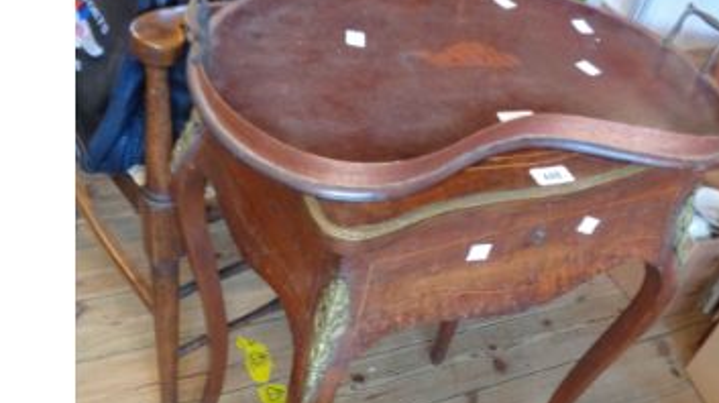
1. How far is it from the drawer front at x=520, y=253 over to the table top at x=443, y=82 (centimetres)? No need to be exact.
21
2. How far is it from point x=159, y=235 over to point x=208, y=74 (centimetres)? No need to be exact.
37
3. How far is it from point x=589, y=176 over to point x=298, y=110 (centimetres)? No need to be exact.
32
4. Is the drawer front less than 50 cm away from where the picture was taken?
No.
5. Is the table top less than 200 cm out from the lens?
Yes.
